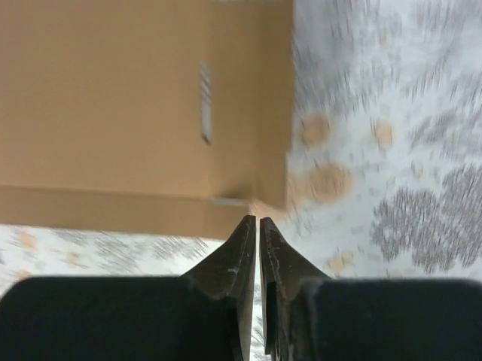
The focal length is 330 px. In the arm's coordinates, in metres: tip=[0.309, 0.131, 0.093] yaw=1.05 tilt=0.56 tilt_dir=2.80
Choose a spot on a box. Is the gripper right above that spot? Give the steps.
Box: pixel (115, 101)
Where the gripper would land: (272, 172)
Gap right in the image ≈ -0.108 m
Gap up in the image ≈ 0.048 m
Image right, in the arm's axes = (cos(yaw), sin(yaw)) = (cos(1.05), sin(1.05)) = (0.498, 0.867)
Image up, in the arm's axes = (-sin(yaw), cos(yaw)) = (-0.867, 0.498)
Move = gap right × image right + gap up × image up = -0.108 × (0.498, 0.867) + 0.048 × (-0.867, 0.498) = (-0.095, -0.070) m
Target = tip + move = (0.309, 0.131) + (-0.095, -0.070) = (0.214, 0.061) m
Distance to move = √((-0.095)² + (-0.070)²) = 0.118 m
Lined up (within 0.02 m)? 0.118 ≥ 0.02, so no
